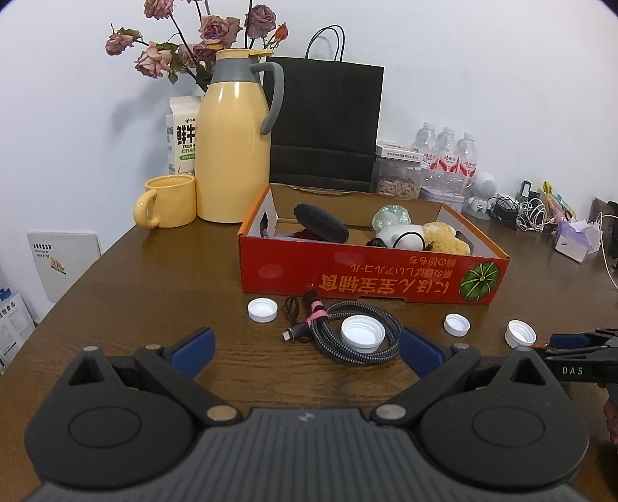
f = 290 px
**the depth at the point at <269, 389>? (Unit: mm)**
I'd say 210 millimetres.

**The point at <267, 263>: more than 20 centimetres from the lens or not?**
yep

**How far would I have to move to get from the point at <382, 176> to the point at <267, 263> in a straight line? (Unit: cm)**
Roughly 41.7 centimetres in a straight line.

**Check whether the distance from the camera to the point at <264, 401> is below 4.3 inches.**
nope

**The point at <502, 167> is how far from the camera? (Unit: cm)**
Approximately 71.1 centimetres.

